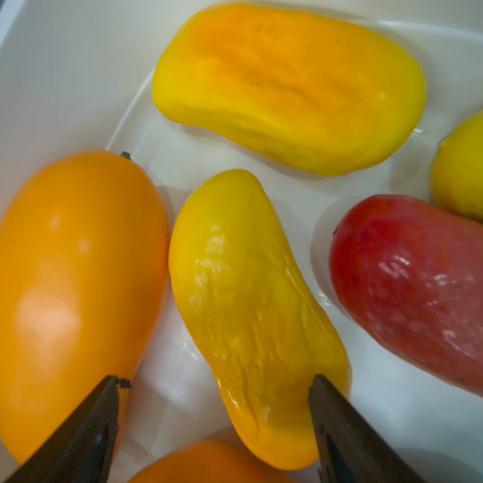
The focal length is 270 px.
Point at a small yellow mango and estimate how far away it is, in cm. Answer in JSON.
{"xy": [254, 317], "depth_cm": 10.5}
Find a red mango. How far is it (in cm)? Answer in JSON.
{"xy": [463, 314], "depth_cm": 9.3}
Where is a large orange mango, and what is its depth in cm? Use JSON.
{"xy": [69, 292], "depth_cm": 11.0}
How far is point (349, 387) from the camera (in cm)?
10.5
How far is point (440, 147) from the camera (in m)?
0.11
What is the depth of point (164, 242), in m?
0.12
